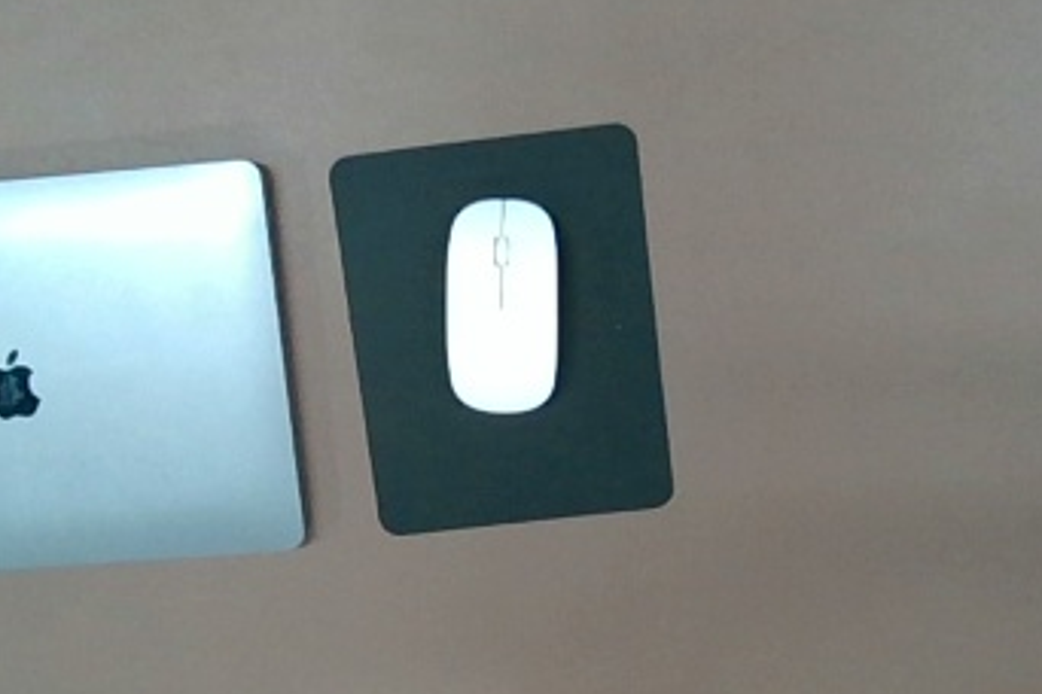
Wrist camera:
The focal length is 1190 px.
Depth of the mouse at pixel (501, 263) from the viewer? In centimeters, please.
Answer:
62.0 cm
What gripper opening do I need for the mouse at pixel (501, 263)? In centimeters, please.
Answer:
5.8 cm
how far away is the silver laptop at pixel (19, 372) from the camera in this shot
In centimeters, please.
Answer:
64.1 cm
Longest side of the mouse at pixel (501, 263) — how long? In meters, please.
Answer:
0.113 m
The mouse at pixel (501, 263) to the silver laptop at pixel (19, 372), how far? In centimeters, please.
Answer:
27.1 cm
